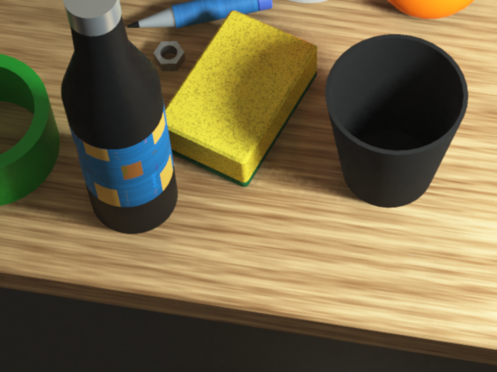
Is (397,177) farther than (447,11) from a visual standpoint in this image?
No

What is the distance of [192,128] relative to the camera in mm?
940

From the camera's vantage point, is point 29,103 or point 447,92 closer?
point 447,92

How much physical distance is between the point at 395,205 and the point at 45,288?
0.801ft

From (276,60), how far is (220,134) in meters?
0.070

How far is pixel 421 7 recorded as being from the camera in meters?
0.978

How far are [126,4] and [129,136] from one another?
0.749 ft

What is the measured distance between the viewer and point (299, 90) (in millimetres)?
972

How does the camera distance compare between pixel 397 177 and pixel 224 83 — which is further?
pixel 224 83

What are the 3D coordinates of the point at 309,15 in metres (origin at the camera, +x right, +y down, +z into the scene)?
(0.045, -0.125, 1.024)

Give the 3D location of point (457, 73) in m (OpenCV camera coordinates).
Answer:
(0.132, -0.072, 0.882)

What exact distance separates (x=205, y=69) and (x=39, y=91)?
0.114 m

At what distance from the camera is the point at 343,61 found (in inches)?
35.12

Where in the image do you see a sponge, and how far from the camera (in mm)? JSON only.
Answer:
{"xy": [239, 97], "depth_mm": 951}

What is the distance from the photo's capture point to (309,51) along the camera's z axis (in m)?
0.967

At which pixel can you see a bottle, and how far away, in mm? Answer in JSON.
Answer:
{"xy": [117, 121], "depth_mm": 818}

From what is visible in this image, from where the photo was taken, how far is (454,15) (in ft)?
3.349

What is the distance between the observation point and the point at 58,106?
0.994 meters

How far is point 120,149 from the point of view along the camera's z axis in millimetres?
842
